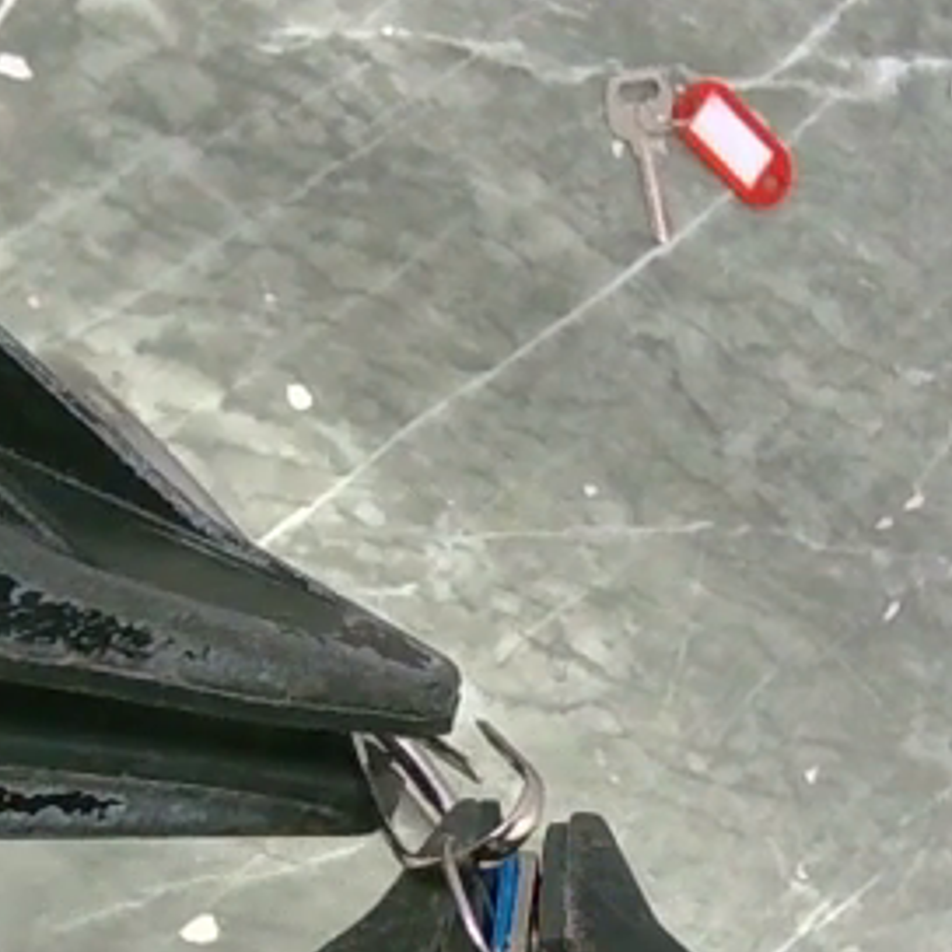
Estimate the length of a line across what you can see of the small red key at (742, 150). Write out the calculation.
Physical size ≈ 4.8 cm
Edge pixels: (682, 90), (786, 194)
Size in the image = sqrt((786 - 682)^2 + (194 - 90)^2) = 147 px
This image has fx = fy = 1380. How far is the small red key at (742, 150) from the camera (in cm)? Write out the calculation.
Distance from the camera = focal length * physical size / size in the image = 1380 * 4.8 / 147 = 45.1 cm
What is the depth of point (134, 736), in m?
0.111
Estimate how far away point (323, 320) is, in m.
0.402
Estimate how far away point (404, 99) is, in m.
0.403
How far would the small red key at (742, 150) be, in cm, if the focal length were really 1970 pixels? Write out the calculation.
Distance from the camera = focal length * physical size / size in the image = 1970 * 4.8 / 147 = 64.3 cm
